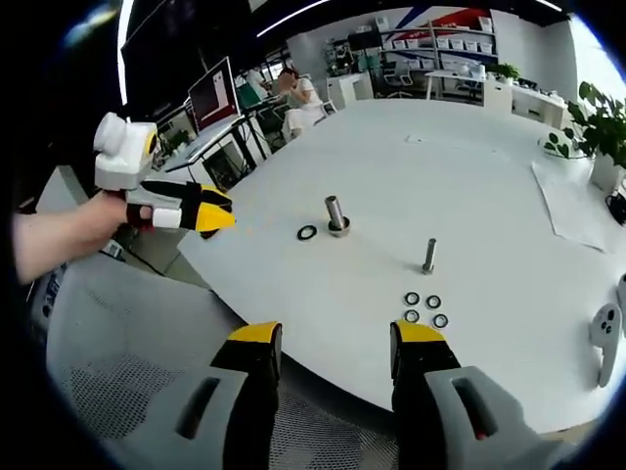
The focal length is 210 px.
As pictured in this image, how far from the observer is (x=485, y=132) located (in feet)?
1.564

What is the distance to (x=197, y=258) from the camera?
1.338 feet

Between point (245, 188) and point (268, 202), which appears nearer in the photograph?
point (268, 202)

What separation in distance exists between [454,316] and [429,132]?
0.559 m

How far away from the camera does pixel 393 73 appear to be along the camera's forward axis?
3619 mm

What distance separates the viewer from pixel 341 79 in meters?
2.919

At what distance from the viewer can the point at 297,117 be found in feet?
6.876

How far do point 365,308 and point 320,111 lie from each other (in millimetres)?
2540

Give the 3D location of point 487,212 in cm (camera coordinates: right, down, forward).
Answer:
(27.5, -3.5, 27.9)

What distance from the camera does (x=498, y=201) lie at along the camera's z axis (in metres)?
0.287

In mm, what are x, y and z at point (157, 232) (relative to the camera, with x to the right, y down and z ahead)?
(-2835, -14, 2568)

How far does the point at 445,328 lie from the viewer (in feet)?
0.630

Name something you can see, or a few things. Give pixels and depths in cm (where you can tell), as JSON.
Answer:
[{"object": "thinner threaded stud", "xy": [429, 256], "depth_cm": 22.5}, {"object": "thick metal stud", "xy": [335, 215], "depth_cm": 31.2}, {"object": "grey mesh chair", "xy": [117, 362]}, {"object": "dark large washer", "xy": [307, 232], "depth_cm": 36.6}, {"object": "seated person", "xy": [292, 94]}, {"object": "white round table", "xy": [488, 205], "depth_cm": 28.9}]

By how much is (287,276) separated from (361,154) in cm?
38.1

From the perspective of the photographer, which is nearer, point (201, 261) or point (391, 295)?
point (391, 295)

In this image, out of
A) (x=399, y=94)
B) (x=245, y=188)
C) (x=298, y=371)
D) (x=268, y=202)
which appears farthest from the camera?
(x=399, y=94)

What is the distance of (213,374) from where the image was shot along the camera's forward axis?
53 mm

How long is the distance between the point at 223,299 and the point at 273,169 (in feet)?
1.408
